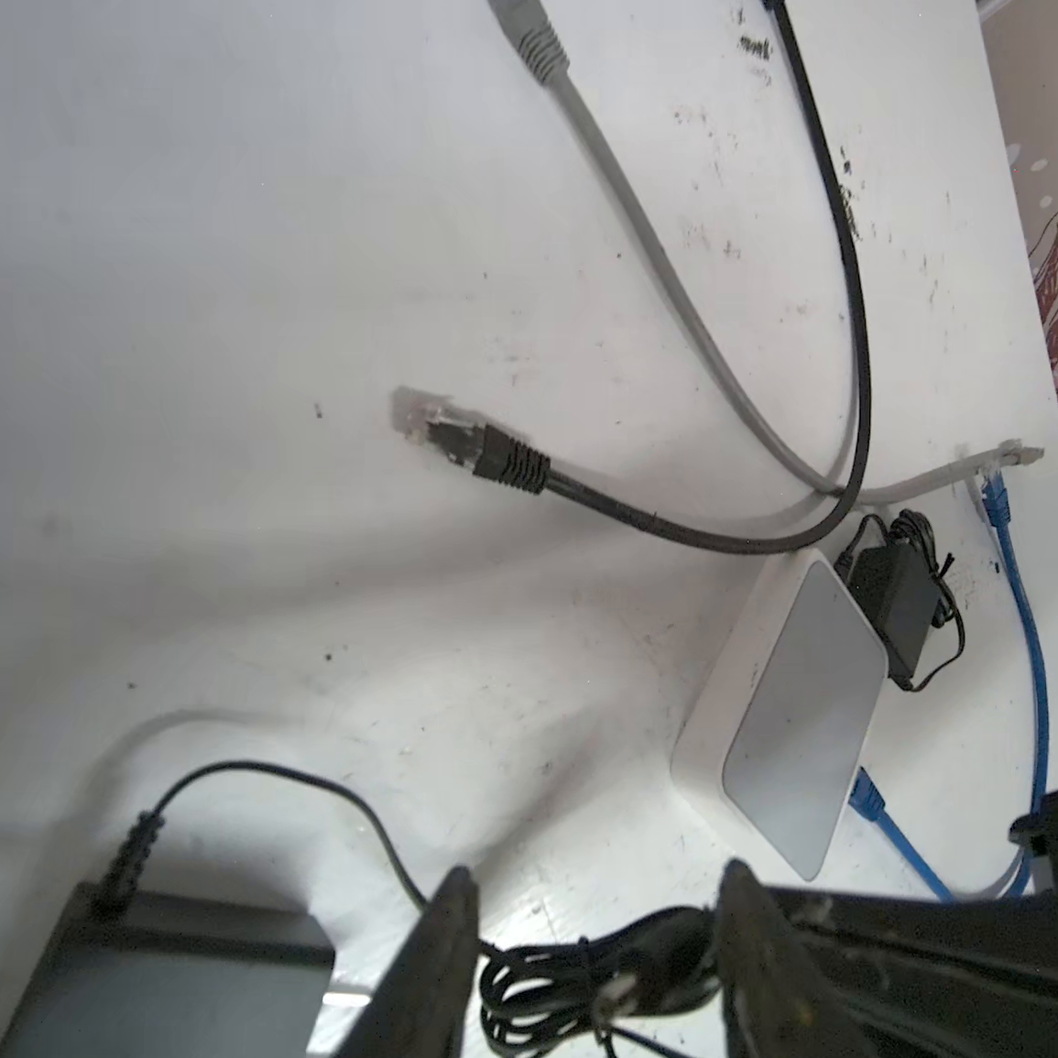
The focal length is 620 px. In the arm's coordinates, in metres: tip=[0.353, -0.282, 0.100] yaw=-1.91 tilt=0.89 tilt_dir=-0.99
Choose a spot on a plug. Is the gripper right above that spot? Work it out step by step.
Plug: pixel (133, 853)
Going straight down, the gripper lands at: (391, 800)
Gap right in the picture: about -0.054 m
Gap up in the picture: about -0.003 m
Picture right, in the arm's axes = (cos(yaw), sin(yaw)) = (cos(-1.91), sin(-1.91)) = (-0.333, -0.943)
Picture up, in the arm's axes = (-sin(yaw), cos(yaw)) = (0.943, -0.333)
Move = gap right * picture right + gap up * picture up = -0.054 * (-0.333, -0.943) + (-0.003) * (0.943, -0.333) = (0.015, 0.052) m
Target = tip + move = (0.353, -0.282) + (0.015, 0.052) = (0.368, -0.230) m
Length of the move = sqrt(0.015^2 + 0.052^2) = 0.054 m
Lined up (within 0.02 m)? 0.054 >= 0.02, so no
